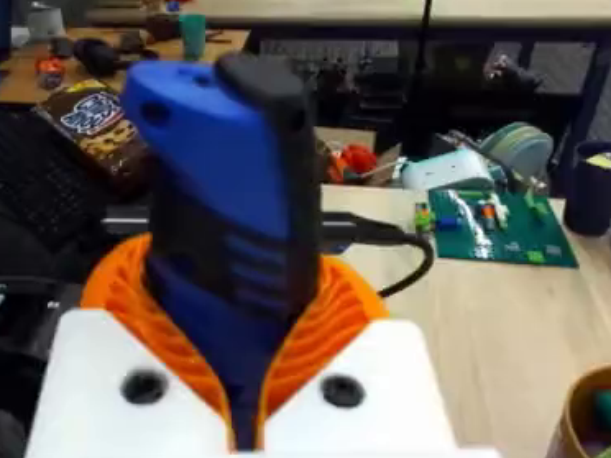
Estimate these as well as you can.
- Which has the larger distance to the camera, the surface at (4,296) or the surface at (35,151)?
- the surface at (35,151)
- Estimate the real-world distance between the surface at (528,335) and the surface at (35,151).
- 76.6 cm
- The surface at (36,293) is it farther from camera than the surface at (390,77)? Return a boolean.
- false
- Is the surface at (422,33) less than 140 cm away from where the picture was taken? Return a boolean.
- false
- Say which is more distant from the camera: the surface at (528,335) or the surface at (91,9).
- the surface at (91,9)
